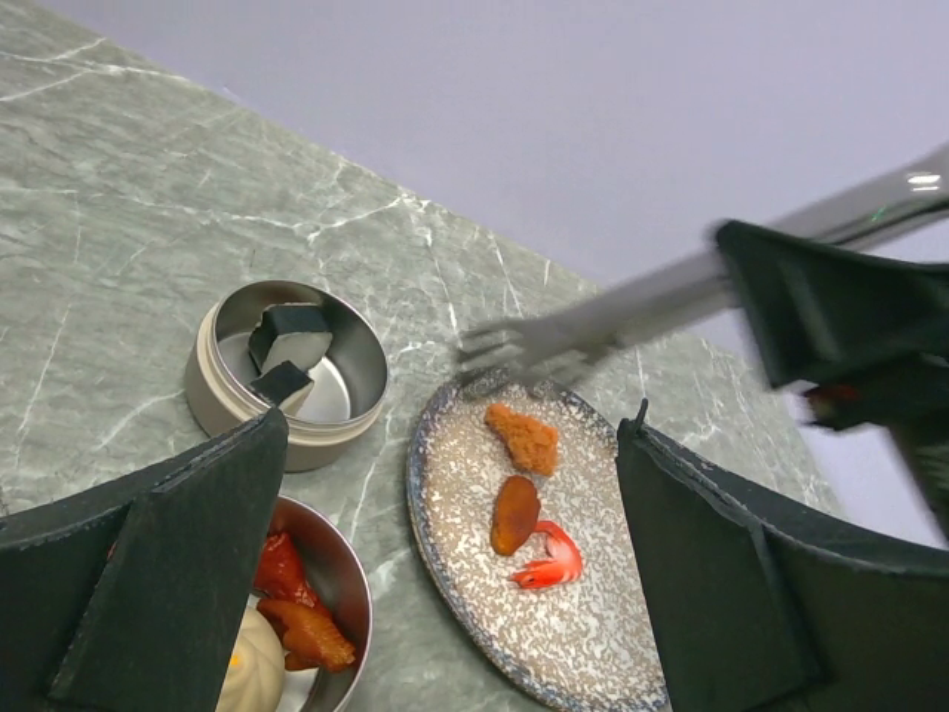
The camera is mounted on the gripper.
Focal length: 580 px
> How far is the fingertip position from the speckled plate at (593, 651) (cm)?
31.0
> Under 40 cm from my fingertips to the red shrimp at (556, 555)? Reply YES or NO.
YES
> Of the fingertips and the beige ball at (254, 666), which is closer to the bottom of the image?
the beige ball at (254, 666)
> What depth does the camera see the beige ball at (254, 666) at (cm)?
23.8
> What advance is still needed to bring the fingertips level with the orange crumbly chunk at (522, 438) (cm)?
15.9
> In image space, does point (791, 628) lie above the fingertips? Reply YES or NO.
NO
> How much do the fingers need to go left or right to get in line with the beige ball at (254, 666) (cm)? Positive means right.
-8.4
